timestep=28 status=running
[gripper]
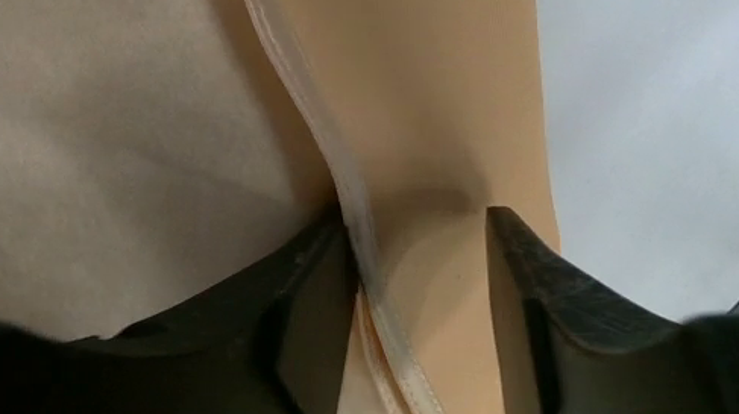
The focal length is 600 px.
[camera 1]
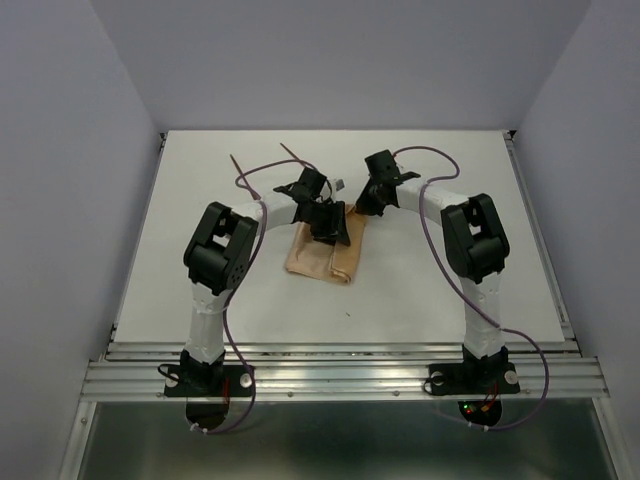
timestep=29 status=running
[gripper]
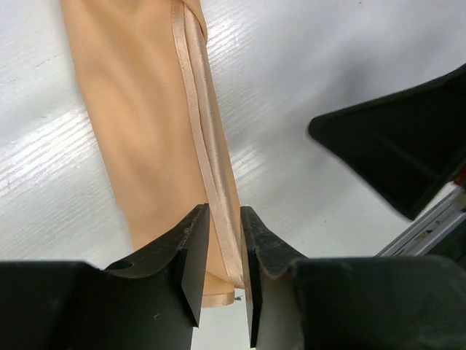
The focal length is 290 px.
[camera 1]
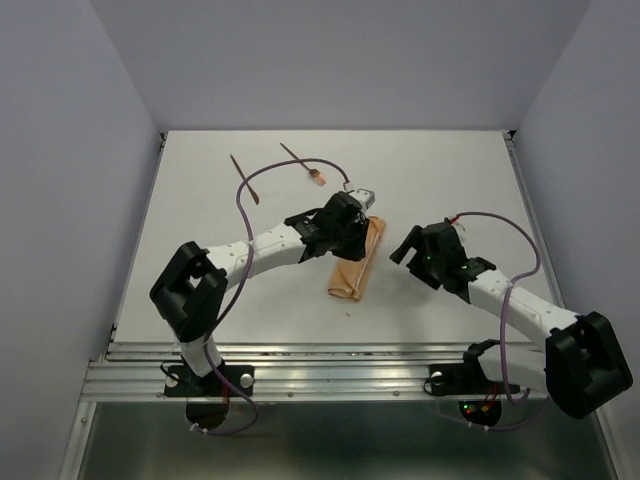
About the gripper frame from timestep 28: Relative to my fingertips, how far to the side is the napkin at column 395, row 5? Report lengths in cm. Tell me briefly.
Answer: Looks like 0.5cm to the left.
